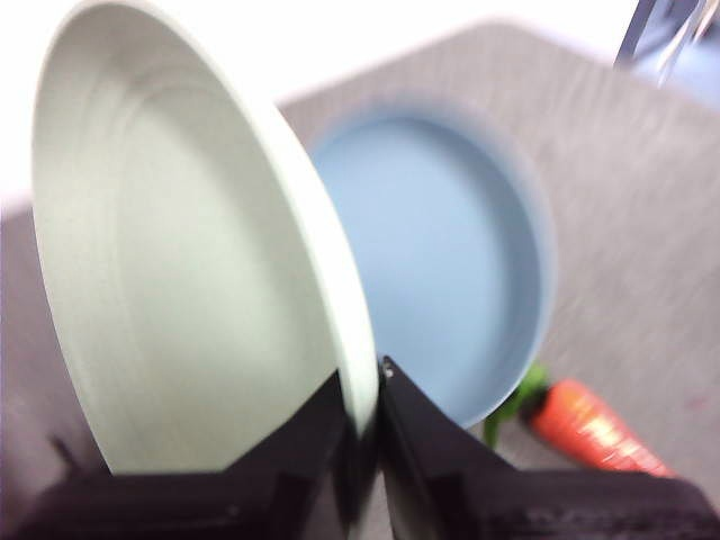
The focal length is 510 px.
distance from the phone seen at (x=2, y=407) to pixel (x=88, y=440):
phone not found
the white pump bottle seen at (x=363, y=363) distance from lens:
not found
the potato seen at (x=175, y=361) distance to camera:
not visible
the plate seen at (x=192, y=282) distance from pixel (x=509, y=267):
7 in
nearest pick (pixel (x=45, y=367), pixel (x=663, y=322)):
pixel (x=45, y=367)
